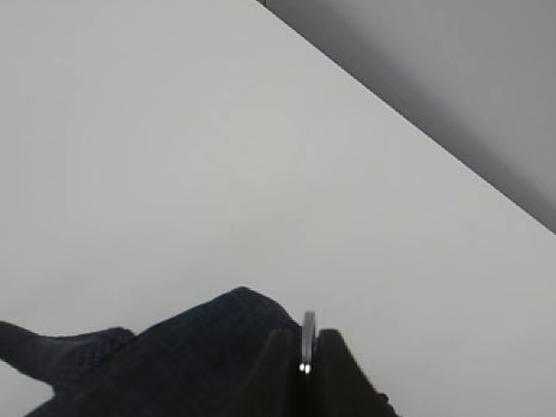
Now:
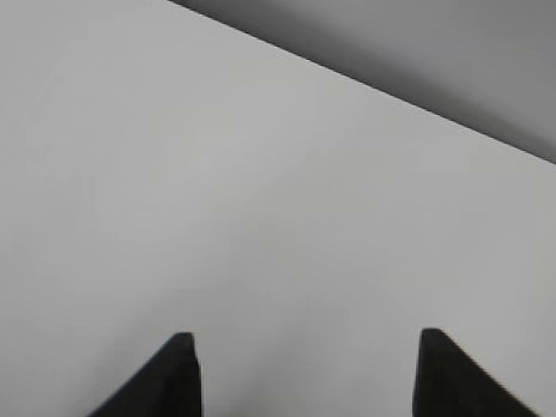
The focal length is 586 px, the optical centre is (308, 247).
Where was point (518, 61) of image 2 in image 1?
out of view
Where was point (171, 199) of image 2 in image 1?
[219, 200]
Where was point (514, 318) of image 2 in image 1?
[555, 416]
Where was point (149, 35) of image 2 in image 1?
[227, 30]
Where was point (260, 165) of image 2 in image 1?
[319, 192]
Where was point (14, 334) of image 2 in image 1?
[13, 297]
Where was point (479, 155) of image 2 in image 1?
[541, 244]
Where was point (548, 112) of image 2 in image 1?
out of view
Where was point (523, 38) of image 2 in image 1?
out of view
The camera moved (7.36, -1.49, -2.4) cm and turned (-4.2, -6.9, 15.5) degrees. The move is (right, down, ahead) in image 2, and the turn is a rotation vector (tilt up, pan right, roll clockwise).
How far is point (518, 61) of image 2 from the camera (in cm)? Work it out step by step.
In image 1: out of view, so can't triangulate
Depth by eye ≈ 35.4 cm
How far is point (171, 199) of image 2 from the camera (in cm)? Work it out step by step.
In image 1: (219, 200)
Lens distortion: small
With the camera's turn undone = (219, 200) rotated by (4.2, 6.9, -15.5) degrees = (274, 174)
Parallax in x = 274 − 171 = 103 px
Pixels from centre = 274 − 308 = -34 px
Depth = (focal length × move right − pixels from centre × move ahead) ÷ parallax = (586 × 7.36 − (-34) × (-2.4)) ÷ 103 = (4312.96 − 81.6) ÷ 103 = 4231.36 ÷ 103 = 41.1 cm
